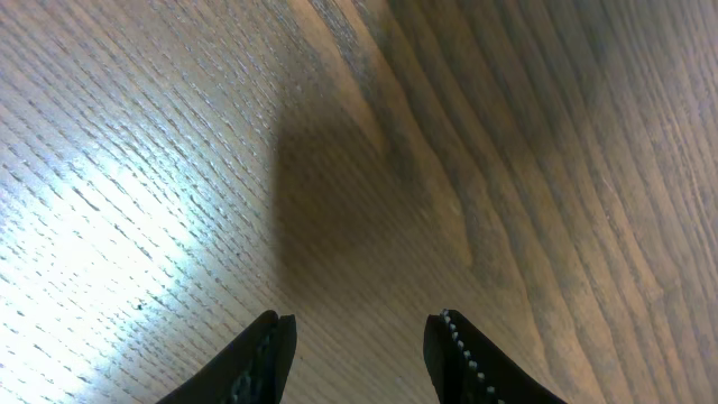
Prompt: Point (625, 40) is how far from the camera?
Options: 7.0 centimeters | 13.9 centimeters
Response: 13.9 centimeters

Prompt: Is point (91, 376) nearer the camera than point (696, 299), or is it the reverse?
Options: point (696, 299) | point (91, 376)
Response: point (91, 376)

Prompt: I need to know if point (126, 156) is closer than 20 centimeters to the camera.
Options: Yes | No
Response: Yes

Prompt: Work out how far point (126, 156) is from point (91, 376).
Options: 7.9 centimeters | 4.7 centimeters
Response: 7.9 centimeters

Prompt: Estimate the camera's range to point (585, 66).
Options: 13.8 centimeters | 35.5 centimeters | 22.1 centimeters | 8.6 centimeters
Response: 13.8 centimeters

